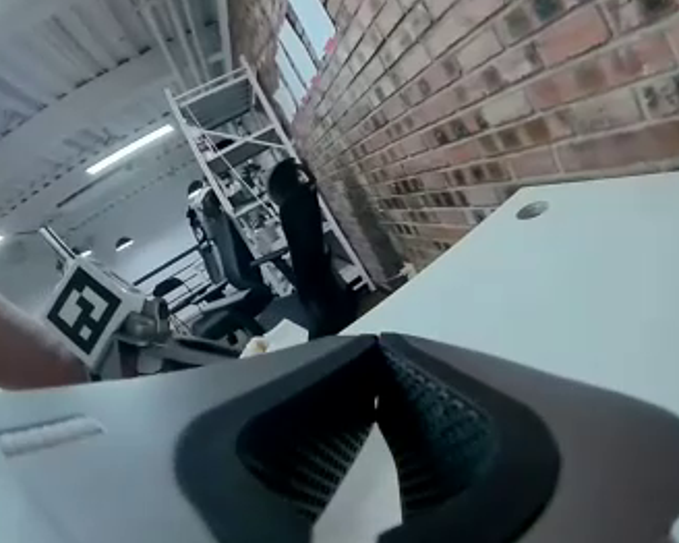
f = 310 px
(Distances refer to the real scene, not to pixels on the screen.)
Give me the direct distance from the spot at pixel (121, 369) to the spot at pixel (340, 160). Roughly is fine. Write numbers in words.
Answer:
One hundred thirty-six centimetres.
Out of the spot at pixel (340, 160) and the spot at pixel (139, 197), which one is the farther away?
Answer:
The spot at pixel (139, 197).
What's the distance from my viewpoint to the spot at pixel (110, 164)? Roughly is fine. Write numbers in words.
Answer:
Three hundred twenty-two centimetres.
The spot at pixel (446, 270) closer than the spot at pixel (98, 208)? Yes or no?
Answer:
Yes.
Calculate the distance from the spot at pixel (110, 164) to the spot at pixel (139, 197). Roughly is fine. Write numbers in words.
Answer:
Fifty-eight centimetres.
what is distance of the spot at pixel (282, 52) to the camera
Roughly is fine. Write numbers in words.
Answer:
One hundred twenty-three centimetres.
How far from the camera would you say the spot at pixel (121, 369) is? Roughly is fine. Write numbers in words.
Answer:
Twenty-two centimetres.
